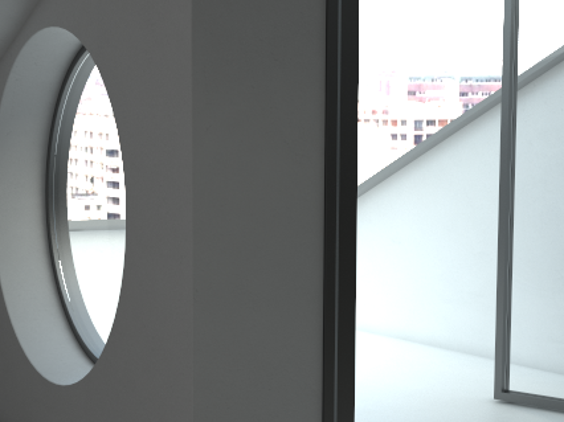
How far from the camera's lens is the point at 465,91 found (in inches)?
769

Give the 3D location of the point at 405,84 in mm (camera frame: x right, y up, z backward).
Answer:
(2083, 2127, -19777)

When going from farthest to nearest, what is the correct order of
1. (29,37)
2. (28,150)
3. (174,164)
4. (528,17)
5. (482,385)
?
(528,17)
(482,385)
(28,150)
(29,37)
(174,164)

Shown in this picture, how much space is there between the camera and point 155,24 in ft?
13.2

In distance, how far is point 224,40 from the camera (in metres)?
3.89

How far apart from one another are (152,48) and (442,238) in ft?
13.0

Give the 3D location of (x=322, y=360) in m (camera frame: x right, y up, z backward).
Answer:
(0.14, -0.53, -4.15)

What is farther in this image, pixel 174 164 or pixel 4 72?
pixel 4 72

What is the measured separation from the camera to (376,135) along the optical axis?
19864 millimetres

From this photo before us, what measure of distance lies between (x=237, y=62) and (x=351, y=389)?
1255mm

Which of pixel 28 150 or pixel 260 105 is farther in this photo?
pixel 28 150

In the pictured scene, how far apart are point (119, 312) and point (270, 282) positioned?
660mm

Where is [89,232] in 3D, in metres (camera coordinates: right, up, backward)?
(-3.29, -0.37, -20.28)

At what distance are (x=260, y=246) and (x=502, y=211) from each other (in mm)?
2273

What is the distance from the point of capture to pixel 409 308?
7.95 meters

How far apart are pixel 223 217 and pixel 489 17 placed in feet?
53.1

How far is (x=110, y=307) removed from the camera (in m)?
20.3

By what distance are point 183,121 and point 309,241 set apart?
2.03 ft

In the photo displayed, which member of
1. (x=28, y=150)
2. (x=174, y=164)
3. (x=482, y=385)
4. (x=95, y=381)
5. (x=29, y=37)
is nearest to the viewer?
(x=174, y=164)

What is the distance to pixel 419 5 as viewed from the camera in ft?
64.6

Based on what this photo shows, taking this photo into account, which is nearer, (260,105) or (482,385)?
(260,105)

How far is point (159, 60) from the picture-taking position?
4013 millimetres

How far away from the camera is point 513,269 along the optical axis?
26374 mm
